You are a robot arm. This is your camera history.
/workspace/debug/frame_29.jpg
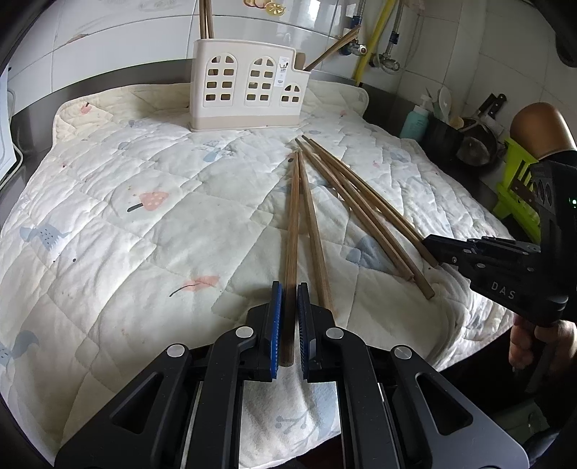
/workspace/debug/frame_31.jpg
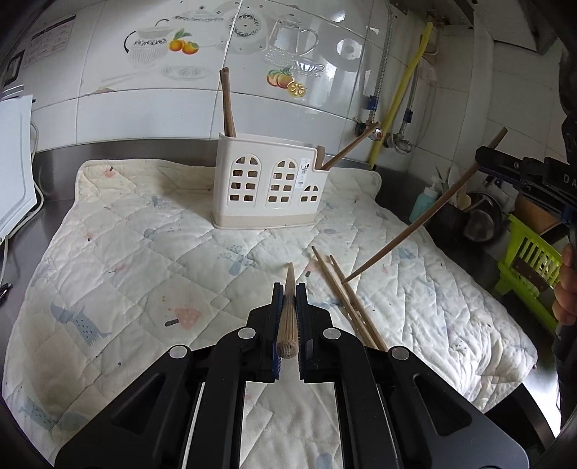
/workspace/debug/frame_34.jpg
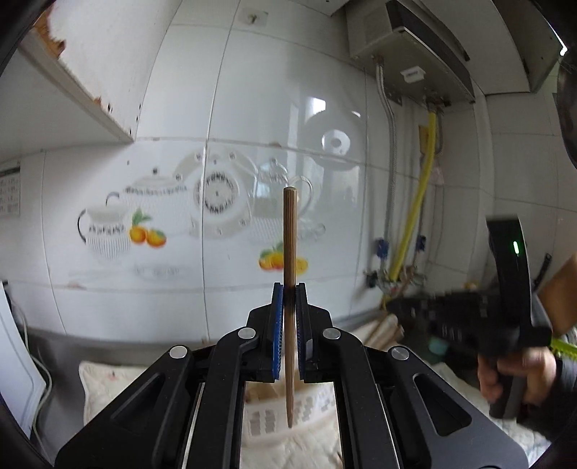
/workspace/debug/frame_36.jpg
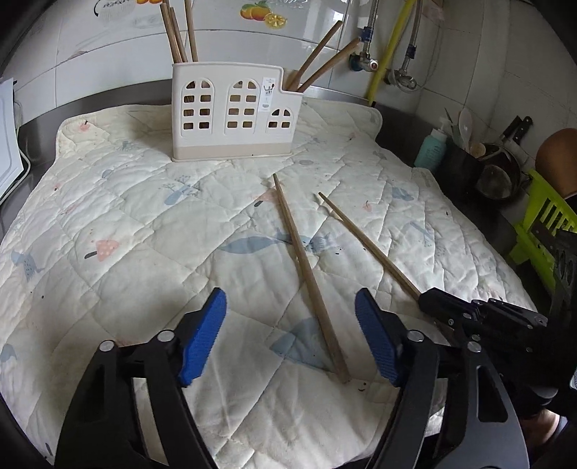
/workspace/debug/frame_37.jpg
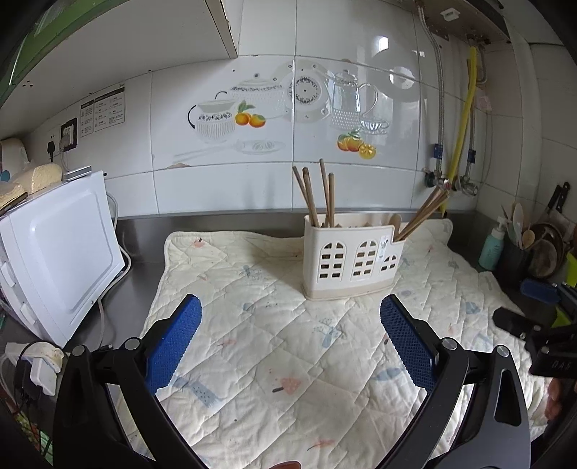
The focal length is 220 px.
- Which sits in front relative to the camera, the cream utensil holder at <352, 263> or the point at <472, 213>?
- the cream utensil holder at <352, 263>
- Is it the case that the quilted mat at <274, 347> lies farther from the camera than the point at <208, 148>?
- no
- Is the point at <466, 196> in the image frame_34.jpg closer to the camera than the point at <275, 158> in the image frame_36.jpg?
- no
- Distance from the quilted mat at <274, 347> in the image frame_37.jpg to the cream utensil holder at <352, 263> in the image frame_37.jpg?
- approximately 18.8 cm
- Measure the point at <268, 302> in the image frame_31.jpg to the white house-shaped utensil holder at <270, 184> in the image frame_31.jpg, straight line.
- approximately 18.3 cm
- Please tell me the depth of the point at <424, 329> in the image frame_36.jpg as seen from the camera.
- approximately 14.8 cm
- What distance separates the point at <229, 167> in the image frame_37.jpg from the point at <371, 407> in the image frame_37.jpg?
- approximately 50.2 cm
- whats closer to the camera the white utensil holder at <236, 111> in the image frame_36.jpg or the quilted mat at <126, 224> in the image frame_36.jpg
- the quilted mat
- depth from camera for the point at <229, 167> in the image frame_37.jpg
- approximately 46.0 cm
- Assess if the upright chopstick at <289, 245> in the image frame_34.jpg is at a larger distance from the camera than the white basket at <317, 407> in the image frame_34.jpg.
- no
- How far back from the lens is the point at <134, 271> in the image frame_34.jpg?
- approximately 29.7 cm
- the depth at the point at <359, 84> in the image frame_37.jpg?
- approximately 41.0 cm
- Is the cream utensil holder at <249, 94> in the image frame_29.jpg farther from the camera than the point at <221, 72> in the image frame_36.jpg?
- yes
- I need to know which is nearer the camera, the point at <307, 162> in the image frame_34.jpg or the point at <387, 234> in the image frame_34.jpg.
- the point at <307, 162> in the image frame_34.jpg
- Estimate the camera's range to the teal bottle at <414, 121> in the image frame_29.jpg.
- approximately 49.3 cm
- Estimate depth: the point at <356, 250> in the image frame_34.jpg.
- approximately 48.4 cm
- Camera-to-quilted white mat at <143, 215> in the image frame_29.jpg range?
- approximately 14.5 cm
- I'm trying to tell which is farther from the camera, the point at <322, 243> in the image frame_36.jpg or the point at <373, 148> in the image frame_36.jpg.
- the point at <373, 148> in the image frame_36.jpg
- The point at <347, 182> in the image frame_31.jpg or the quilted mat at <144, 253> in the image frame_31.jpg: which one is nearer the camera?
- the quilted mat at <144, 253> in the image frame_31.jpg
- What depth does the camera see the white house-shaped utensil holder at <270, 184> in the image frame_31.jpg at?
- approximately 33.5 cm
